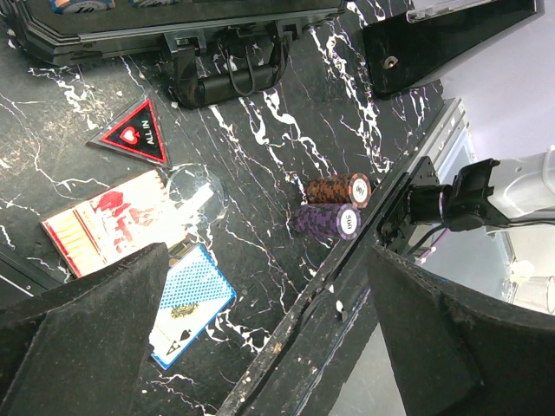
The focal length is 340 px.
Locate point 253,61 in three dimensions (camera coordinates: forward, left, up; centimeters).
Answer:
(37.4, 1.9, 16.4)

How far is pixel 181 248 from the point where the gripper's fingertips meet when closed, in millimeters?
176

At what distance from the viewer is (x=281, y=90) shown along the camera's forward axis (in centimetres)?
39.7

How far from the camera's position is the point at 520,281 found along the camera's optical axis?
90.9 cm

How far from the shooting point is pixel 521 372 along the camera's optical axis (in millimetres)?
59

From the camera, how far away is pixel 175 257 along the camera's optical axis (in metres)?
0.297

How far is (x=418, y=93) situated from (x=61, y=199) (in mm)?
577

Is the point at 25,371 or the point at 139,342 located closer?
the point at 25,371

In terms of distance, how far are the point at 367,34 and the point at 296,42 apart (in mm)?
148

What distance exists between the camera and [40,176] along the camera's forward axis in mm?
249

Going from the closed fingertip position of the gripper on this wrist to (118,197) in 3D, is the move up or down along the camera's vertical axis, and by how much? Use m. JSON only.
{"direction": "up", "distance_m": 0.029}

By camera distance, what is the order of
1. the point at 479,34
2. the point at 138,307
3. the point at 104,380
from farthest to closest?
the point at 479,34, the point at 138,307, the point at 104,380

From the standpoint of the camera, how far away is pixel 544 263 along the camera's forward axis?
2.896ft

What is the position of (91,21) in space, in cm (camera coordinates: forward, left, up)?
(22.4, 12.0, 12.7)

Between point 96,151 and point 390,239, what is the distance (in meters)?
0.422

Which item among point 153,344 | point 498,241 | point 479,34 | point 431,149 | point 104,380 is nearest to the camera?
point 104,380

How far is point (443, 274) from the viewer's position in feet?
2.138

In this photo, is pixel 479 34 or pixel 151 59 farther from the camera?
pixel 479 34

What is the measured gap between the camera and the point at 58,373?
0.237 ft

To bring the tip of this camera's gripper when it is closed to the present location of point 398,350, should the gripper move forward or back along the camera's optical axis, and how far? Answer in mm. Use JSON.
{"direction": "back", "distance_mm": 37}

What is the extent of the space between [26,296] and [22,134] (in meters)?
0.115

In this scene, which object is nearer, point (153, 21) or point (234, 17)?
point (153, 21)

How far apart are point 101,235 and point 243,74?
0.199 meters

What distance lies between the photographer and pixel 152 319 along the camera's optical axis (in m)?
0.130

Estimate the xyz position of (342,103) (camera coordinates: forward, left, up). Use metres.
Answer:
(0.468, -0.099, 0.148)

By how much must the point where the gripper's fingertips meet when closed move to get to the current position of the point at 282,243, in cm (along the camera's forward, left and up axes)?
(24.6, -1.5, -2.0)

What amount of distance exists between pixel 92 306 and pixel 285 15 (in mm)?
334
